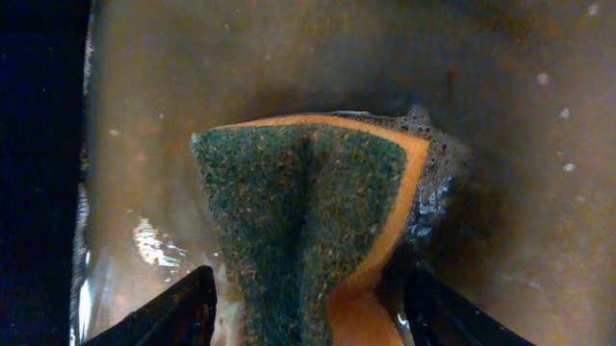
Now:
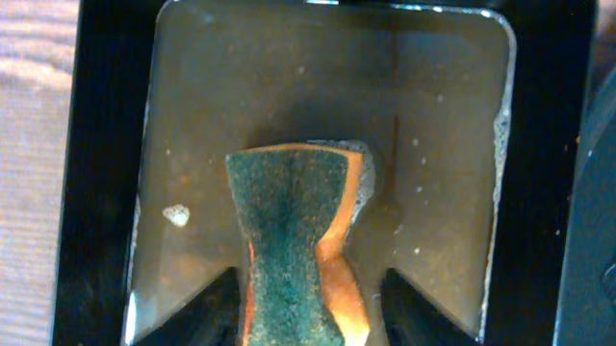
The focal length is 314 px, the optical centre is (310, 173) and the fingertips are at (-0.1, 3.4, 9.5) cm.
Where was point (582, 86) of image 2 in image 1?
out of view
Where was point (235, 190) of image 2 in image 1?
[209, 195]
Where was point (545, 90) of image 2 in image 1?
out of view
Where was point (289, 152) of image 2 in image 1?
[302, 130]
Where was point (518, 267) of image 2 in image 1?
out of view
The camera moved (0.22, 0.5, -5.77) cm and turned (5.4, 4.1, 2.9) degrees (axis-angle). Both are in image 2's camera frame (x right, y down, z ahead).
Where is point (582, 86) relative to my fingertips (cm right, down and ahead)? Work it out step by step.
Same point in image 1: out of view, so can't triangulate
Depth by eye ≈ 10.5 cm
Right of the camera = (x − centre x) × depth / focal length = (582 − 310) × 10.5 / 314 = 9.1 cm
Down from the camera = (y − centre y) × depth / focal length = (86 − 173) × 10.5 / 314 = -2.9 cm
Offset = (right, down, depth) − fingertips = (9.1, -2.9, 10.5) − (-0.1, 3.4, 9.5) = (9.2, -6.3, 1.0) cm
Is that point where the fingertips would close? no
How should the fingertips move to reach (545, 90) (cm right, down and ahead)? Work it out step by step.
Same point in image 1: out of view, so can't triangulate
Depth by eye ≈ 12.2 cm
Right of the camera ≈ 9.3 cm
Down from the camera ≈ -3.3 cm
Offset = (right, down, depth) − fingertips = (9.3, -3.3, 12.2) − (-0.1, 3.4, 9.5) = (9.4, -6.7, 2.7) cm
Is that point where the fingertips would close? no
